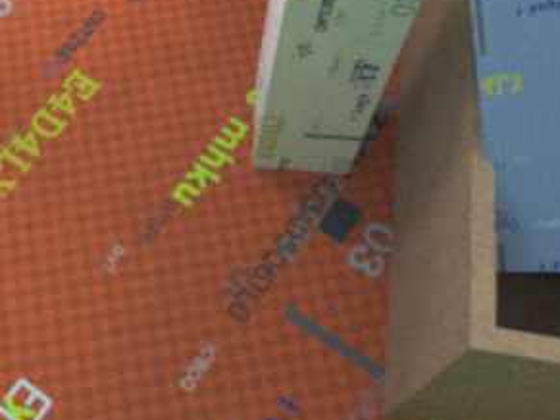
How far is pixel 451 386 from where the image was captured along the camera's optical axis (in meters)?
0.452

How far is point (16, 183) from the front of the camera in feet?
1.881

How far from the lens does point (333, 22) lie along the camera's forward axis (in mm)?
442

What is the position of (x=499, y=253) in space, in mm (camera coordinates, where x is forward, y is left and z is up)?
(429, -104, -20)

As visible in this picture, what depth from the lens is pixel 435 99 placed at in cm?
51.9

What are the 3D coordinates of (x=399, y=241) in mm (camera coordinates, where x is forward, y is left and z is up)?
(567, -75, -19)

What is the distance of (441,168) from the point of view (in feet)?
1.581

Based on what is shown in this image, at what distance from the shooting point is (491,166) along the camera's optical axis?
1.395 ft

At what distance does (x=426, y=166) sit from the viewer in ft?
1.705

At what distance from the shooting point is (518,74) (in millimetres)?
416

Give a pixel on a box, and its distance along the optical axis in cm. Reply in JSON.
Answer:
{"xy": [335, 18], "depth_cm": 43.9}
